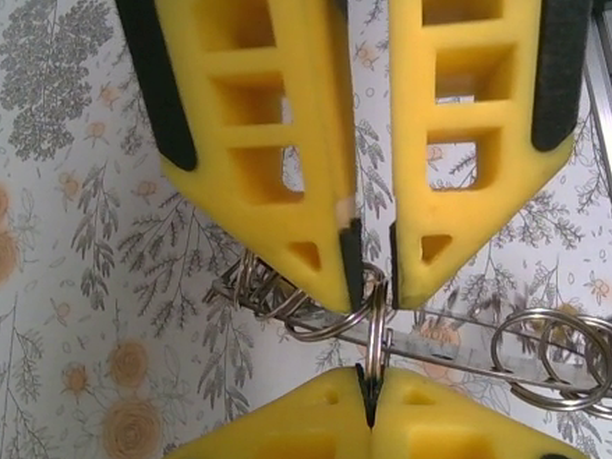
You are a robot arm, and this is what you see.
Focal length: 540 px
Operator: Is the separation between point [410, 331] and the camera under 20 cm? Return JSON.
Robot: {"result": false}
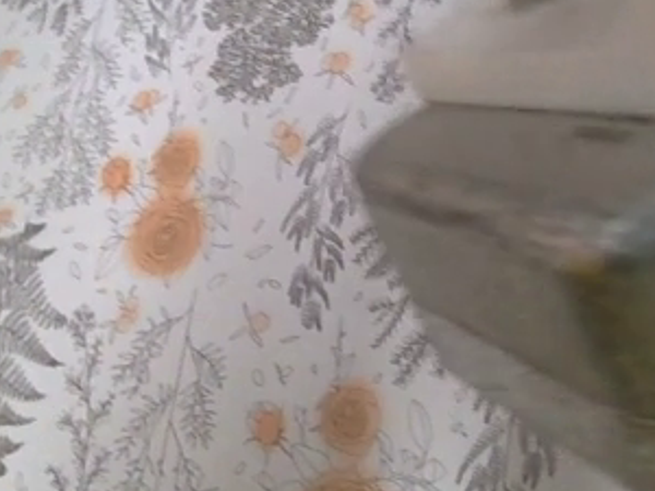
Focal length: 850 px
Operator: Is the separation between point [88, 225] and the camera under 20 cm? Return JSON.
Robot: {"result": false}
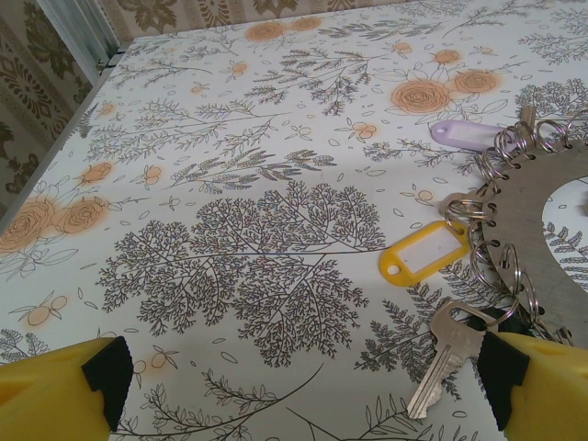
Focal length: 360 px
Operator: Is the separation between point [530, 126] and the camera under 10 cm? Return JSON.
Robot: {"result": false}
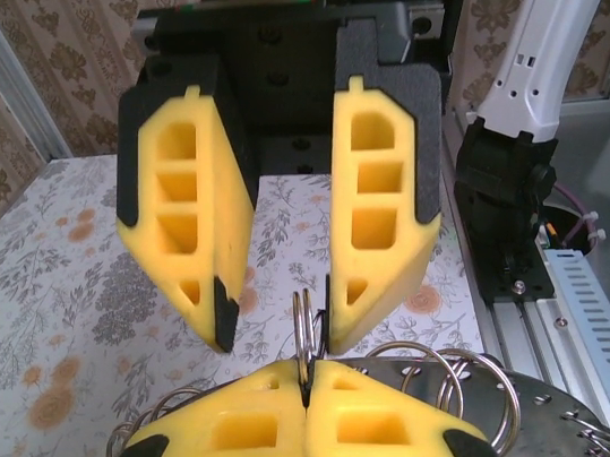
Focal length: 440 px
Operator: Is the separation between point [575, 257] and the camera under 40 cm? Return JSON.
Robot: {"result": false}
